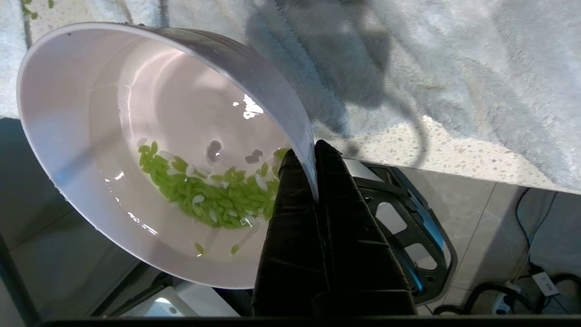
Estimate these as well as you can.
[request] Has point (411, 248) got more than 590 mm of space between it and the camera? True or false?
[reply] False.
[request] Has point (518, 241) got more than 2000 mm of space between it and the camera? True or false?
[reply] False.
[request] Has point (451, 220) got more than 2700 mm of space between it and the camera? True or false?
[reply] False.
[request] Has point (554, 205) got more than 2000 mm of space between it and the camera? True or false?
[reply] False.
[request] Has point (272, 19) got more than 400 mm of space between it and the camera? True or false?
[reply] False.
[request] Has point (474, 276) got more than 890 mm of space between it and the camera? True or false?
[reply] True.
